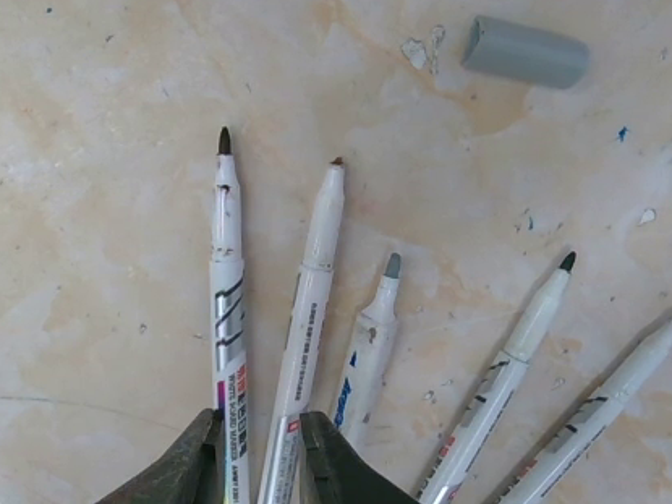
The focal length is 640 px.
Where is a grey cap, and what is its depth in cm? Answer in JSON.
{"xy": [504, 49], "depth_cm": 16.1}
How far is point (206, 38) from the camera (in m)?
0.17
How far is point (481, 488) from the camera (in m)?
0.21
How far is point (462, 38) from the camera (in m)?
0.17
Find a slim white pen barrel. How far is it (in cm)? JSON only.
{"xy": [606, 405], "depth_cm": 19.6}
